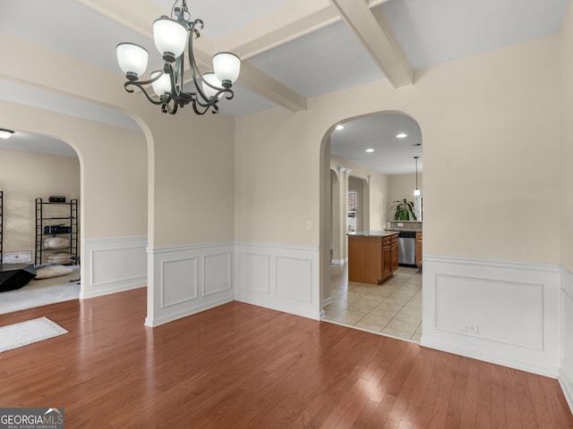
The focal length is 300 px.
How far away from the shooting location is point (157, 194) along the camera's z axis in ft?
11.7

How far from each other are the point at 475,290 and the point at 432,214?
2.55 feet

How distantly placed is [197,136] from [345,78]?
204 centimetres

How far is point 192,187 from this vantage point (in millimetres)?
3971

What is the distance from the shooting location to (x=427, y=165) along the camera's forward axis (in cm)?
299

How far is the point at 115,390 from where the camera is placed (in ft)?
7.29

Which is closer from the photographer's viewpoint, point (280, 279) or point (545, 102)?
point (545, 102)

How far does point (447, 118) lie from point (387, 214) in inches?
333

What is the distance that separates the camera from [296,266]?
3.93m

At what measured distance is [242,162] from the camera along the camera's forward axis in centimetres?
449

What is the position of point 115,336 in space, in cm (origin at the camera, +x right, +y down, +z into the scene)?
(-181, 130, 318)

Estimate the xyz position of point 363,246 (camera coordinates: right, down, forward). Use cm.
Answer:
(147, 61, 578)

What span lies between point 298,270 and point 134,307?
2376 millimetres

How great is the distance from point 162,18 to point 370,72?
85.2 inches

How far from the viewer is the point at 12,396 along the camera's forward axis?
2139 mm

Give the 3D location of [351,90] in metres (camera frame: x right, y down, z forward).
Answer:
(0.75, -1.43, 3.47)

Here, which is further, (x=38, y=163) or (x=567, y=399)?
(x=38, y=163)

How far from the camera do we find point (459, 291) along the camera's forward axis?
2.83 metres

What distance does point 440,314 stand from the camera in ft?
9.57

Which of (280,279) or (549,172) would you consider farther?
(280,279)

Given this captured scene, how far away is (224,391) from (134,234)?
3.88 m

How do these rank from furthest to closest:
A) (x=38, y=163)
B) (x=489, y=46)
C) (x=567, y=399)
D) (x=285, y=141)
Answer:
(x=38, y=163) > (x=285, y=141) > (x=489, y=46) > (x=567, y=399)

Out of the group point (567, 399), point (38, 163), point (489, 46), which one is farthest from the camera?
point (38, 163)
